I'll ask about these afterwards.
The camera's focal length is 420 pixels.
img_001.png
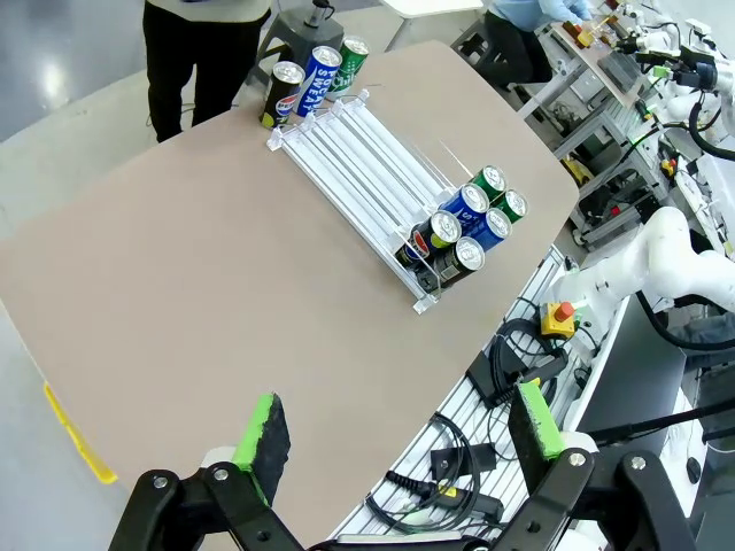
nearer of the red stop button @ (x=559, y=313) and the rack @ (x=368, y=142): the rack
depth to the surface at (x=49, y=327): 423 millimetres
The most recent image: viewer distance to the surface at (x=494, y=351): 875 millimetres
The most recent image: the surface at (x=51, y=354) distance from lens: 413 millimetres
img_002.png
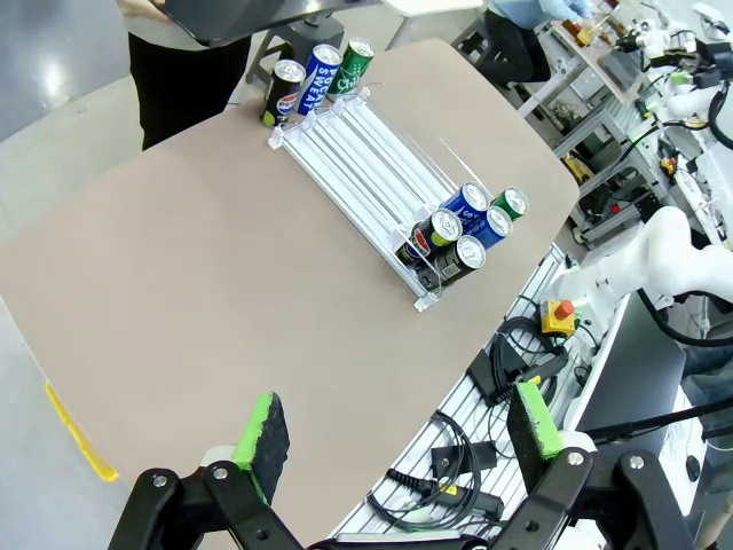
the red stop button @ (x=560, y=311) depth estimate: 906 millimetres
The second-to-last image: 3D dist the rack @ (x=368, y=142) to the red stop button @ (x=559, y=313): 588 millimetres
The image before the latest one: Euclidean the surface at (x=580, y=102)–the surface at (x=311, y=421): 3830 millimetres
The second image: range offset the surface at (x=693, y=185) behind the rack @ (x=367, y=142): 1099 millimetres
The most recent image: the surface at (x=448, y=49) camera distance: 1022 millimetres
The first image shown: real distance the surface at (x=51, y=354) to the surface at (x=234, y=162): 397 millimetres
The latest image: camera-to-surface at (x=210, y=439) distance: 468 millimetres
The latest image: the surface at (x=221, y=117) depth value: 633 millimetres
